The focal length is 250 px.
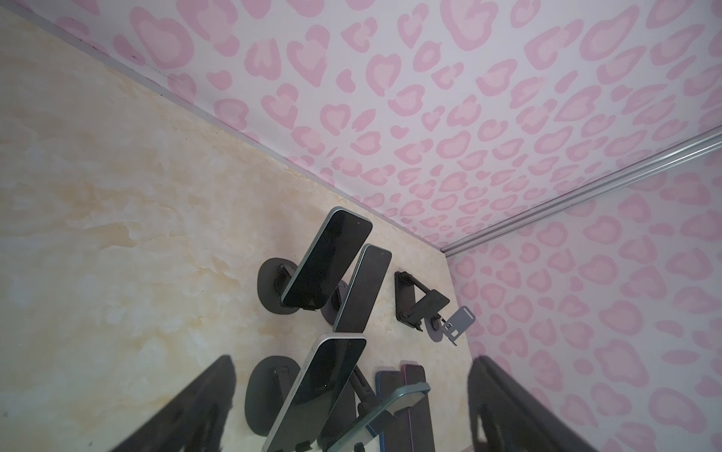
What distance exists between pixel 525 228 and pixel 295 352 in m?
0.769

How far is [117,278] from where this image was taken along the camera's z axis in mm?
264

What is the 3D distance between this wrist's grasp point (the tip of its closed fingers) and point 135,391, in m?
0.271

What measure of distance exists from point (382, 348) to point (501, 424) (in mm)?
455

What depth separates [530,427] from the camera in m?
0.064

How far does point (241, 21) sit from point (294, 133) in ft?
0.588

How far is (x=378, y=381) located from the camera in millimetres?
446

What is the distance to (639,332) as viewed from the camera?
0.567 meters

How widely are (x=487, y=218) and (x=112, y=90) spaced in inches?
34.98

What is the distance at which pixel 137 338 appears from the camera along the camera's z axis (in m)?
0.257

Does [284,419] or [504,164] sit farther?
[504,164]

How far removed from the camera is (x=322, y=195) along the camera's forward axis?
550mm

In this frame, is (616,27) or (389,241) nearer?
(616,27)

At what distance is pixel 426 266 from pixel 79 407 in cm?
71.8

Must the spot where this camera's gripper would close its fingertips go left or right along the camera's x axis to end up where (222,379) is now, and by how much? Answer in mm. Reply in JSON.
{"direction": "left", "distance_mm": 43}

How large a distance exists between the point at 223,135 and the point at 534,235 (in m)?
0.860

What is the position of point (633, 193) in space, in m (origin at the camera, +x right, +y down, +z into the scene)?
(0.709, -0.077, 0.633)

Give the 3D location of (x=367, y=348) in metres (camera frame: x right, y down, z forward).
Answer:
(0.029, 0.213, 0.469)

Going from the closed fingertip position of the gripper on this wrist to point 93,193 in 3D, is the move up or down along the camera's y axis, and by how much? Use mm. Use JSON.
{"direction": "up", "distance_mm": 84}

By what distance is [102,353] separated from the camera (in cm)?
23.6

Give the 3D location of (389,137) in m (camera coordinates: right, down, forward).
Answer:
(0.079, -0.171, 0.522)

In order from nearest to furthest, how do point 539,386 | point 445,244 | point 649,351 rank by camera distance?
point 649,351 → point 539,386 → point 445,244

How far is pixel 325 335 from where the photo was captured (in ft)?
0.822

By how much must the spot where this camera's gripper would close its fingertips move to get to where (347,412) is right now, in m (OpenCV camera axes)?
(-0.005, 0.213, 0.289)

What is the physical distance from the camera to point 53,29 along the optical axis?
32.3cm

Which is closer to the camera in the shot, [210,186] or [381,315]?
[210,186]

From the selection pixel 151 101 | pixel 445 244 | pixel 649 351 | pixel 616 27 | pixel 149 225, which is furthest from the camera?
pixel 445 244
